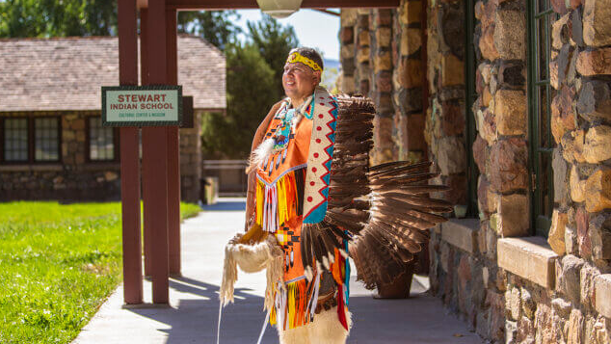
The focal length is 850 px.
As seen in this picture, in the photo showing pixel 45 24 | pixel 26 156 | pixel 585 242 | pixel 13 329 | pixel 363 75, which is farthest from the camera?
pixel 45 24

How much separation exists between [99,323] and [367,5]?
4.41 meters

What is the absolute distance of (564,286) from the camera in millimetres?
4543

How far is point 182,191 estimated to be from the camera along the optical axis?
2369 centimetres

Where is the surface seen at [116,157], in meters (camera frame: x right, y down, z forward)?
(-5.34, -0.41, 23.89)

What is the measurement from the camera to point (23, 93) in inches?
936

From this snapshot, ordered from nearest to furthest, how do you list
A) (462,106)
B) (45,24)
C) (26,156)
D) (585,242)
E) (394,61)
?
(585,242) < (462,106) < (394,61) < (26,156) < (45,24)

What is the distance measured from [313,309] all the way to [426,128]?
4.13m

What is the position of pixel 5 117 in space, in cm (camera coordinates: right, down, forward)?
(-862, -158, 2426)

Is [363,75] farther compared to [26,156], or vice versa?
[26,156]

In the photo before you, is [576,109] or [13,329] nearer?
[576,109]

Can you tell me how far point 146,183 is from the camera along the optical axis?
297 inches

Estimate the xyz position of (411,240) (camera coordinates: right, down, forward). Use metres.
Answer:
(0.60, 0.39, 4.89)

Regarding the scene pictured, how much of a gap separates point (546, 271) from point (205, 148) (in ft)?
109

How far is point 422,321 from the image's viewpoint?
6845 millimetres

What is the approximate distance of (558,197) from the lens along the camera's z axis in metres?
4.74

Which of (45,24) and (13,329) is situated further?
(45,24)

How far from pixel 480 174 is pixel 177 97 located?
2.65m

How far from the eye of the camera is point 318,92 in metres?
4.84

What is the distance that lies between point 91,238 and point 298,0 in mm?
5726

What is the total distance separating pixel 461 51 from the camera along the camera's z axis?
745 cm

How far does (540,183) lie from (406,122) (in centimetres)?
336

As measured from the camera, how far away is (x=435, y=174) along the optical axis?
196 inches
